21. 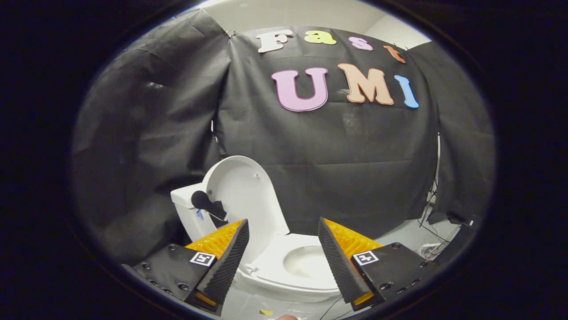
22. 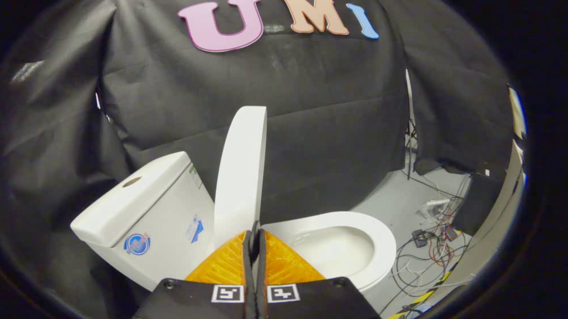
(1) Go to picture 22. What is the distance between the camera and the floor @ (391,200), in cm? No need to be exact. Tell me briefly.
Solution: Approximately 103 cm.
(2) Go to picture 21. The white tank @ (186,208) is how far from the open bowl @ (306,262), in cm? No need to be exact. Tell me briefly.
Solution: Around 46 cm.
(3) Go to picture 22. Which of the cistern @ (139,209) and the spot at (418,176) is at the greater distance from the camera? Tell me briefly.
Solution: Probably the spot at (418,176).
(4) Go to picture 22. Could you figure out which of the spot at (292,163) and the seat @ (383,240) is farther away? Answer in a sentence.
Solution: The spot at (292,163) is further.
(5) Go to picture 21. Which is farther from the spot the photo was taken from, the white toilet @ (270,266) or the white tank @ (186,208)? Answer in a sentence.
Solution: The white toilet is the farther one.
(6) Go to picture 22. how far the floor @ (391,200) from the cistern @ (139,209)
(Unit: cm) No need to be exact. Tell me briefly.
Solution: Just about 124 cm.
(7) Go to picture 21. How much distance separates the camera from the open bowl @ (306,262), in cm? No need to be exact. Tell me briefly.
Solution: Looks like 43 cm.
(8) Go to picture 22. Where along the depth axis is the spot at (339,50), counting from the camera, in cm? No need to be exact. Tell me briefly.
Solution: Close to 66 cm.
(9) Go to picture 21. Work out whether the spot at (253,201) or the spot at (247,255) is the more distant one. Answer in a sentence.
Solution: The spot at (253,201) is the farther one.
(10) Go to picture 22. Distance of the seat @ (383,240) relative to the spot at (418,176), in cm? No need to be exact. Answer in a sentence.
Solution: I get 129 cm.
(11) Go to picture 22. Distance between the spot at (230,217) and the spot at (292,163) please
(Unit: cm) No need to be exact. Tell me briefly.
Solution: Straight line: 64 cm.
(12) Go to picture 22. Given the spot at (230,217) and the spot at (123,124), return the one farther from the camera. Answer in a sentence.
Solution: The spot at (123,124) is farther.
